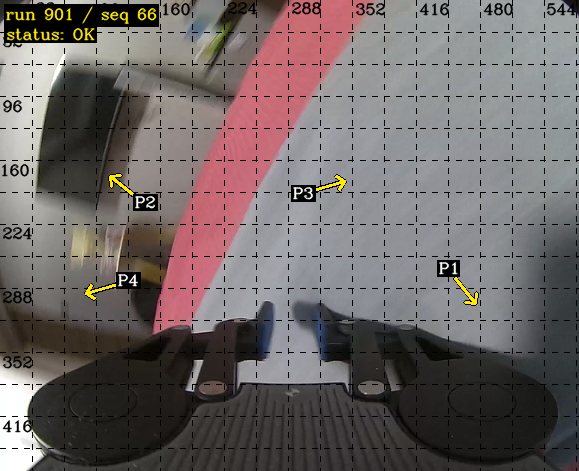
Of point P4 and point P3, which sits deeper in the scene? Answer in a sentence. Of the pair point P4 and point P3, the one farther out is point P4.
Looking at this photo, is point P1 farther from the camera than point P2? nope
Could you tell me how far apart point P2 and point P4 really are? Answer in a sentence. Measured in 3D, the distance from point P2 to point P4 is 1.30 m.
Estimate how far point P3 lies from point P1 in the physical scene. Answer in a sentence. Between point P1 and point P3, the distance is 0.10 m.
